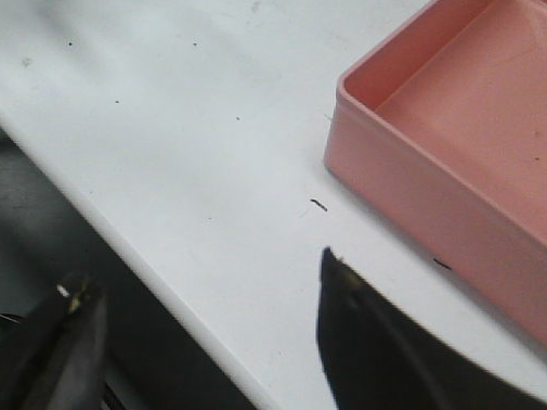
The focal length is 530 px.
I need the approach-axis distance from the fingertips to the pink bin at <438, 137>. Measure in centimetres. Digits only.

33.1

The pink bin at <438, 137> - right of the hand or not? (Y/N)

Y

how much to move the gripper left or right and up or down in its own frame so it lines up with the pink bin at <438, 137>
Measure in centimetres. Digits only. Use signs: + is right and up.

19.5, -6.7

